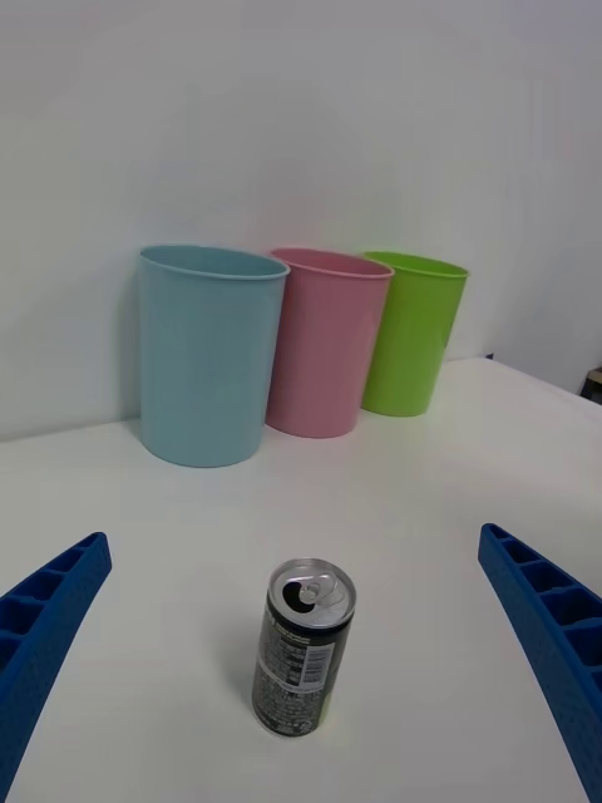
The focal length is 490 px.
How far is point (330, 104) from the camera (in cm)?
63.0
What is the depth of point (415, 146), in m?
0.74
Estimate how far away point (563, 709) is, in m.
0.10
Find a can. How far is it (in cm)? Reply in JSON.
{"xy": [302, 650], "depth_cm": 27.4}
